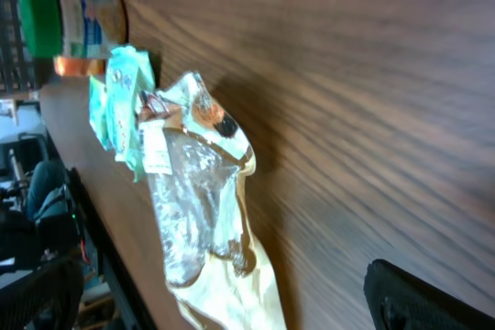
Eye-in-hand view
In the pointing direction, the distance still to close between the jaws and the green cap is 210 millimetres.
The separation between the fingertips and the mint-green soft plastic packet at pixel (130,74) measures 227 millimetres.
Seen from the wrist camera, the green cap sits off the gripper axis vertically, at 69 millimetres up.
The side of the gripper that the green cap is on is the left.
